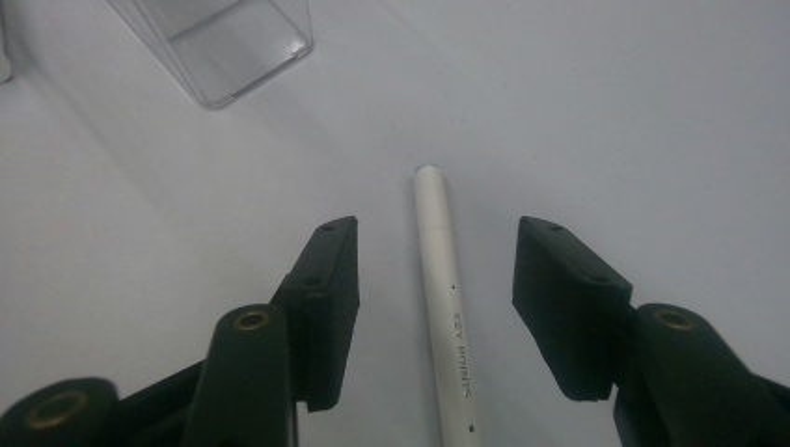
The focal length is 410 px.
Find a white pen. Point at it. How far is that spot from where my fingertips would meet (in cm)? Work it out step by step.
Where the fingertips would meet: pixel (426, 247), depth: about 11.2 cm
White pen: pixel (457, 390), depth: about 14.0 cm
Ahead = object depth - fingertip depth = 14.0 - 11.2 = 2.8 cm
Right of the fingertips: about 1.3 cm
Down from the fingertips: about 5.1 cm
Total distance = sqrt(ahead^2 + right^2 + down^2) = sqrt(2.8^2 + 1.3^2 + 5.1^2) = 6.0 cm
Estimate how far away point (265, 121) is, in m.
0.18
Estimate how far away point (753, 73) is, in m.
0.21
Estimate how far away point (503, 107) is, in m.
0.19
